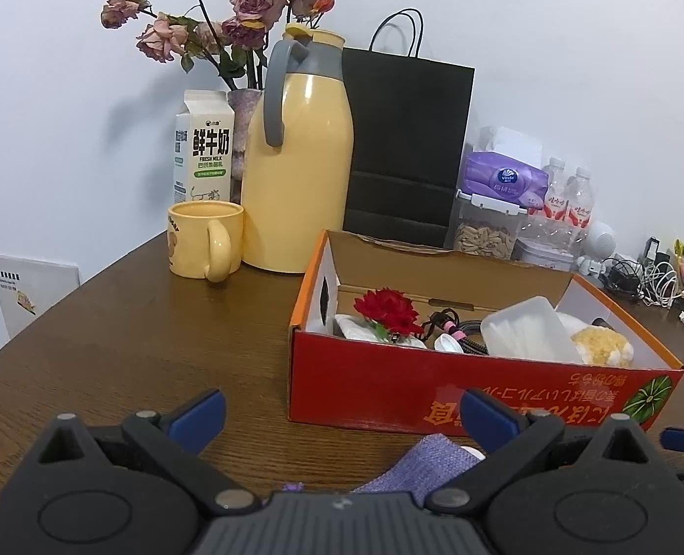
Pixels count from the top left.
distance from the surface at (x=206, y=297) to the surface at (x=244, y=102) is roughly 316 mm
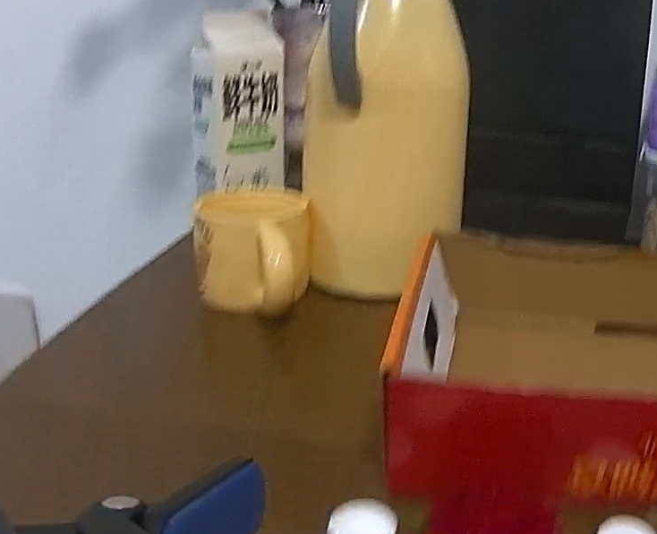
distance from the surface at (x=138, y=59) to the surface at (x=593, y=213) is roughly 593 mm
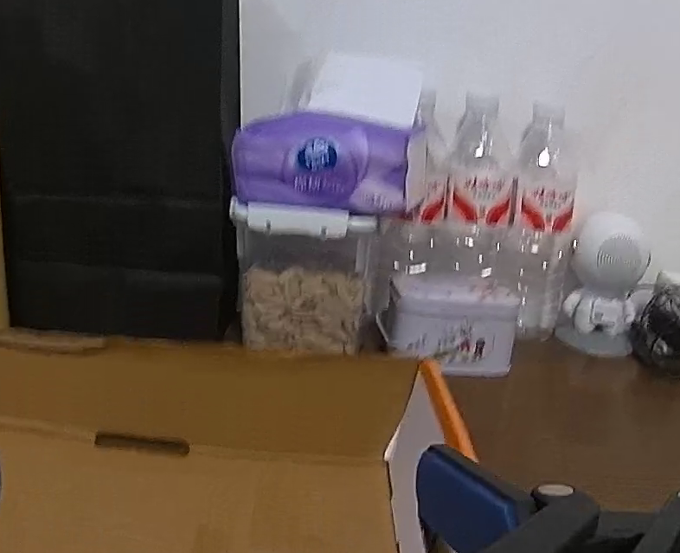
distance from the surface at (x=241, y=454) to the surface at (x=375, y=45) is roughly 402 mm
